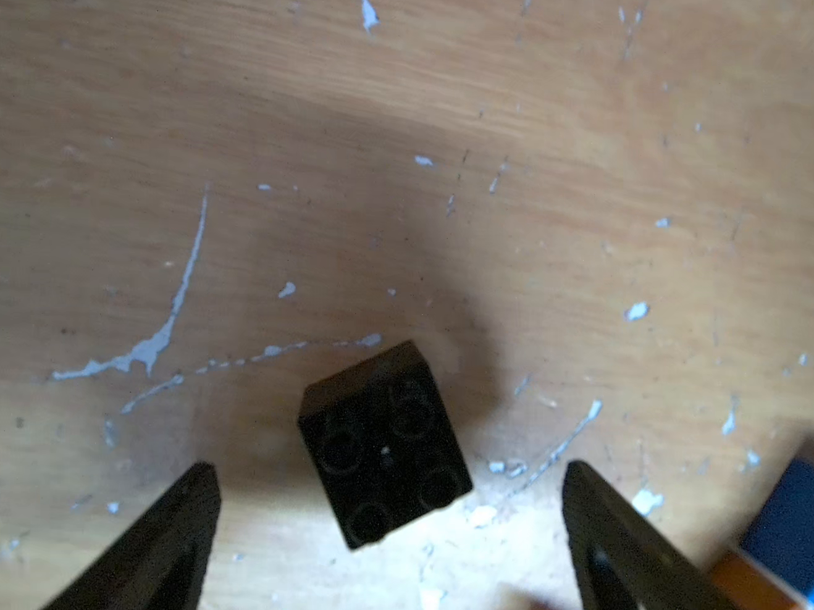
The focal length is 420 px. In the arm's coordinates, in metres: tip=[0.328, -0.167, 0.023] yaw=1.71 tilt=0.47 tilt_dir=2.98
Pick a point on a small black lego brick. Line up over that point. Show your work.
Small black lego brick: at (383, 443)
Where the gripper would land: (380, 481)
Gap right in the image ≈ -0.001 m
Gap up in the image ≈ 0.010 m
Image right, in the arm's axes = (cos(yaw), sin(yaw)) = (cos(1.71), sin(1.71)) = (-0.139, 0.990)
Image up, in the arm's axes = (-sin(yaw), cos(yaw)) = (-0.990, -0.139)
Move = gap right × image right + gap up × image up = -0.001 × (-0.139, 0.990) + 0.010 × (-0.990, -0.139) = (-0.010, -0.002) m
New position = tip + move = (0.328, -0.167) + (-0.010, -0.002) = (0.318, -0.169) m
Length of the move = √((-0.010)² + (-0.002)²) = 0.010 m
Lined up before the move (within 0.02 m)? 0.010 < 0.02, so yes
